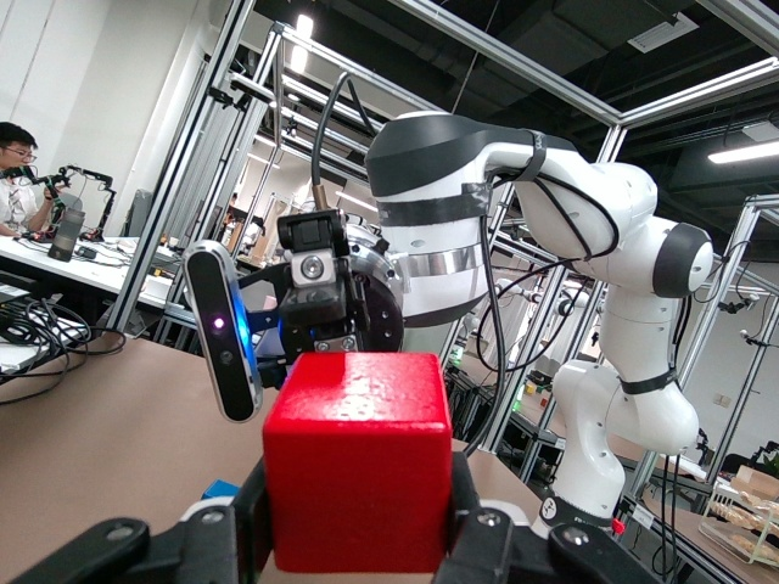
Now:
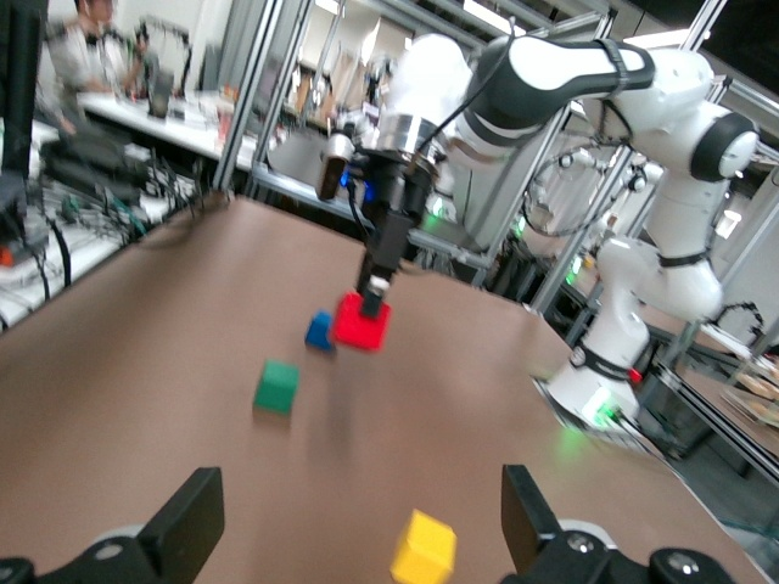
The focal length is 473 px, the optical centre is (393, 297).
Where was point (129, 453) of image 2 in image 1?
out of view
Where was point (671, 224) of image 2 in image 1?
[628, 344]
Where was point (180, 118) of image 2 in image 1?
[90, 257]
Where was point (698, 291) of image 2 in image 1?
[672, 418]
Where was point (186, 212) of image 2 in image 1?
[60, 359]
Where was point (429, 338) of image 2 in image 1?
hidden
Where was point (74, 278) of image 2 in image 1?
out of view
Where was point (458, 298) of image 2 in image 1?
hidden
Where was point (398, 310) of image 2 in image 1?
hidden
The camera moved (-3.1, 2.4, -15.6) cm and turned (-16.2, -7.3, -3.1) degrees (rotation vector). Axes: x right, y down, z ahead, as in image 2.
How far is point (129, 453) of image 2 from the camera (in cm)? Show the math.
In image 1: out of view, so can't triangulate
Depth ≈ 49.6 cm
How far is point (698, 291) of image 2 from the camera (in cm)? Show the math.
In image 1: (672, 418)
Lens distortion: small
With the camera's turn undone = (672, 418) rotated by (16.2, 7.3, 3.1) degrees = (744, 303)
Parallax in x = 744 - 698 = 46 px
Pixels from centre = 744 - 393 = 351 px
Depth = (focal length × move right - pixels from centre × move ahead) / parallax = (473 × (-3.1) - 351 × (-15.6)) / 46 = (-1466.3 - (-5475.6)) / 46 = 4009.3 / 46 = 87.2 cm
